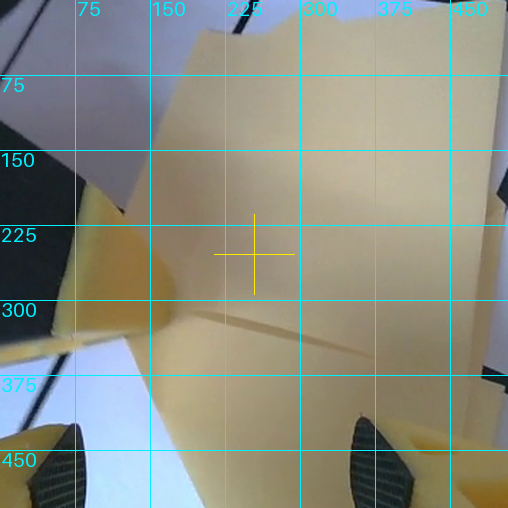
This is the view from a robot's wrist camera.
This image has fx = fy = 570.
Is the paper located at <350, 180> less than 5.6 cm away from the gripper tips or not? Nope
